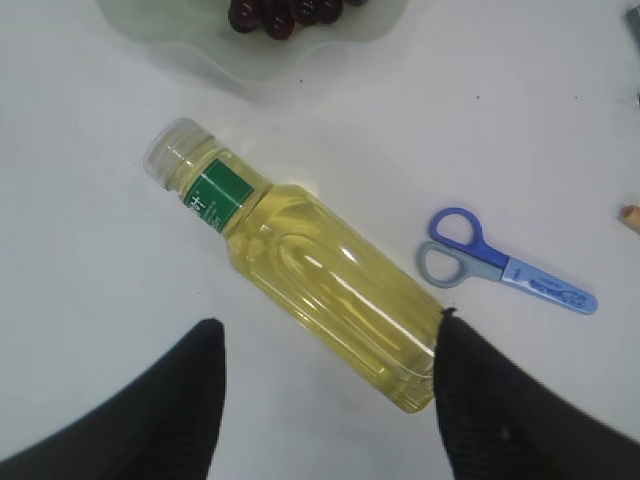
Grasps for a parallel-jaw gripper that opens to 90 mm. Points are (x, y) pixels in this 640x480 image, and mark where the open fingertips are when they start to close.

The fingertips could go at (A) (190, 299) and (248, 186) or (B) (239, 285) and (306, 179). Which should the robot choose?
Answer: B

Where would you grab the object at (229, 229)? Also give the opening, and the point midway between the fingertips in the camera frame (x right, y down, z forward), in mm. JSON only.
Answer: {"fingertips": [[253, 304], [342, 199]], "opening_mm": 81, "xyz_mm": [-13, 17, 288]}

